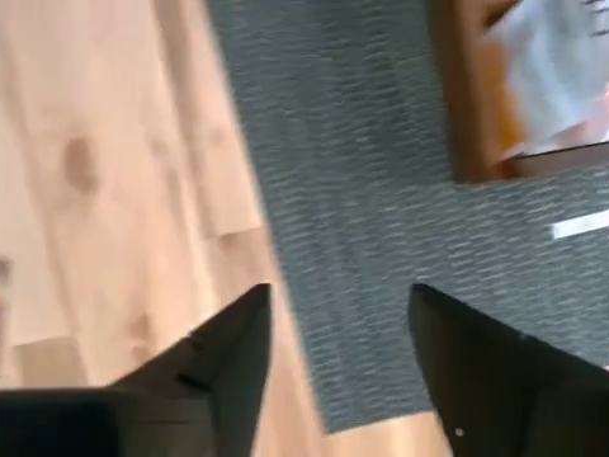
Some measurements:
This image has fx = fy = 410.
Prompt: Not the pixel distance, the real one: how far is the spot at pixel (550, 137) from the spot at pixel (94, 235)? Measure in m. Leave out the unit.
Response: 0.248

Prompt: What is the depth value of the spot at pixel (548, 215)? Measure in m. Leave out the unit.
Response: 0.239

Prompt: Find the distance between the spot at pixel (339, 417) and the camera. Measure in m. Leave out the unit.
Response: 0.250

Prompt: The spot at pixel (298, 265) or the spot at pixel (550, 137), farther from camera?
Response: spot at pixel (298, 265)

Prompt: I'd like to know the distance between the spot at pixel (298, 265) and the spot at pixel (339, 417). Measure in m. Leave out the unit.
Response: 0.096

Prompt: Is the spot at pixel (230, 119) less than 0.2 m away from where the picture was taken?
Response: No

